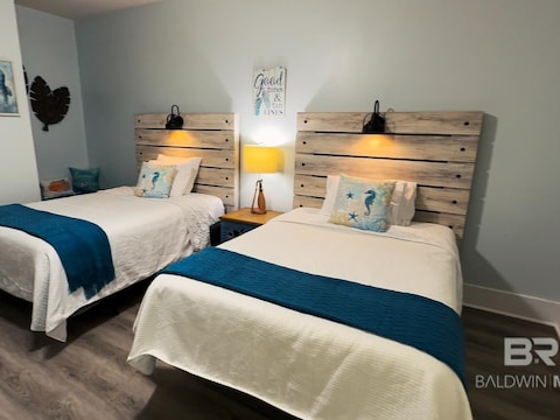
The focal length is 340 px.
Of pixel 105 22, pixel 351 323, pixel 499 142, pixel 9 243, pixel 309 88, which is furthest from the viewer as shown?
pixel 105 22

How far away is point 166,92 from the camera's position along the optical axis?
12.0ft

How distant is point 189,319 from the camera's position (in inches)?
59.1

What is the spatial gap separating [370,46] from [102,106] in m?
3.20

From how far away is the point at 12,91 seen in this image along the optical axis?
2960mm

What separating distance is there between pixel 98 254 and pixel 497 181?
2.79m

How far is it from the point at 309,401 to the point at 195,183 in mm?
2684

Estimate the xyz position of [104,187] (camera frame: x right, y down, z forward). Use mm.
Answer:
(-2311, -298, 4341)

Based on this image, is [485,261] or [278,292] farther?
[485,261]

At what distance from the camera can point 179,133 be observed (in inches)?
141

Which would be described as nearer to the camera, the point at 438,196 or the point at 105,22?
the point at 438,196

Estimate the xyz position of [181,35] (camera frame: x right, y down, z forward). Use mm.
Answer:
(-1010, -1776, 3425)

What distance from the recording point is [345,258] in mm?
1906

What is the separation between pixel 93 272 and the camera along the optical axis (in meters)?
2.12

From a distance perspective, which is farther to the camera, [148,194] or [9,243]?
[148,194]

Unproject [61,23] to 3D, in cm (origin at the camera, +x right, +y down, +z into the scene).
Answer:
(-255, -217, 382)

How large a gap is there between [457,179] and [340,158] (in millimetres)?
867

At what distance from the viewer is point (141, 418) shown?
5.18 ft

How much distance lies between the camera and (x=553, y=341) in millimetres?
2390

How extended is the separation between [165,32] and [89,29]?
116 centimetres

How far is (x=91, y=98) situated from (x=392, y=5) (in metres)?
3.53

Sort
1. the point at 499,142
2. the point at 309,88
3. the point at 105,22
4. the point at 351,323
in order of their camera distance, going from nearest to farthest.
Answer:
the point at 351,323
the point at 499,142
the point at 309,88
the point at 105,22

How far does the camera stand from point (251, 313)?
137cm
